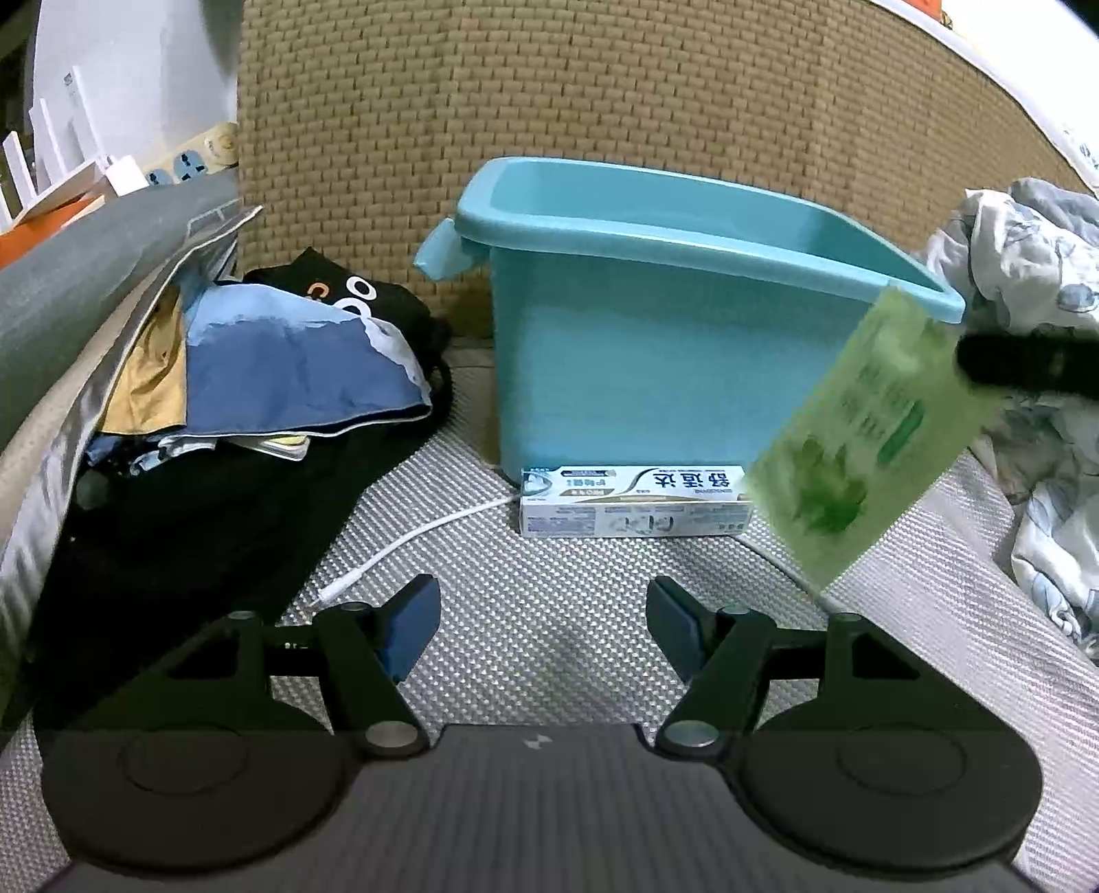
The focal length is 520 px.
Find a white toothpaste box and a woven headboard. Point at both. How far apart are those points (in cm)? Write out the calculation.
White toothpaste box: pixel (632, 501), depth: about 25.1 cm
Woven headboard: pixel (618, 103), depth: about 35.6 cm
Offset in the image plane: about 32.3 cm
Depth offset = 35.6 - 25.1 = 10.5 cm
Straight-line distance = sqrt(offset in the image plane^2 + depth offset^2) = sqrt(32.3^2 + 10.5^2) = 34.0 cm
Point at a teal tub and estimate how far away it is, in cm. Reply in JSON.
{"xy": [659, 363], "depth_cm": 22.8}
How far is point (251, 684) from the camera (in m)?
0.07
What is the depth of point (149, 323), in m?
0.21
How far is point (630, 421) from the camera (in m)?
0.25
